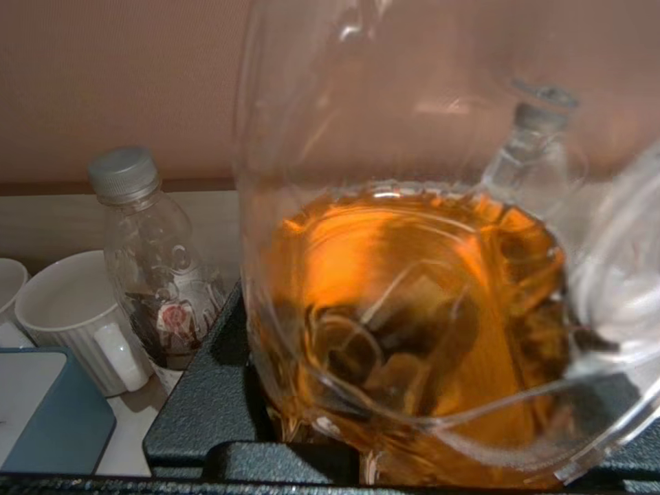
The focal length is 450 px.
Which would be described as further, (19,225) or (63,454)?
(19,225)

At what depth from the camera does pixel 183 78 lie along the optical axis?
0.328m

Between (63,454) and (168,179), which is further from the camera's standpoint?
(168,179)

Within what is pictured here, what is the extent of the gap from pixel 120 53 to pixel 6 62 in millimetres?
84

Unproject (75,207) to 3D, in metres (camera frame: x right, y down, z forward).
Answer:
(-0.206, -0.033, 0.371)

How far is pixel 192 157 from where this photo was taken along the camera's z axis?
1.216 feet

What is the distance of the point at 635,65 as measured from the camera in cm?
30.3

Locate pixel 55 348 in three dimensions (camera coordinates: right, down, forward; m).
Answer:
(-0.196, 0.073, 0.326)

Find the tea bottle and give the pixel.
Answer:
[417, 331]

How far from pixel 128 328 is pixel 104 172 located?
154 mm

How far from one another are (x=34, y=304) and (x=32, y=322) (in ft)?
0.067

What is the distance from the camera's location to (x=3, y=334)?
0.351m

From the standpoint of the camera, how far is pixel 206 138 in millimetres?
359

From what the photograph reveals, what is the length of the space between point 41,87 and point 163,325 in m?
0.205

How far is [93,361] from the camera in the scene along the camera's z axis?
1.110 ft

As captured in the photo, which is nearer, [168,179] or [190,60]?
[190,60]

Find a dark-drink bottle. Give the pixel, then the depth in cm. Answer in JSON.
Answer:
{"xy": [148, 254], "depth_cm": 26.5}

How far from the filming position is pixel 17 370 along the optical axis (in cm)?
31.3

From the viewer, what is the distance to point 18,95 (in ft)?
1.128
